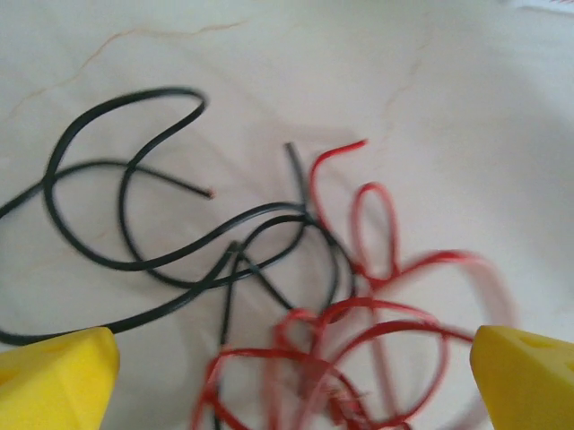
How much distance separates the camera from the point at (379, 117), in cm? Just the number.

21.4

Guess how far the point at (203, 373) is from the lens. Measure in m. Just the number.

0.138

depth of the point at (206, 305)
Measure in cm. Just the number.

14.7

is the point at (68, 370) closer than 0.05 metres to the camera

Nope

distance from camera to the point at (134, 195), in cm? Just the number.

15.3

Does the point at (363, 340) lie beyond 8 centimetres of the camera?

Yep

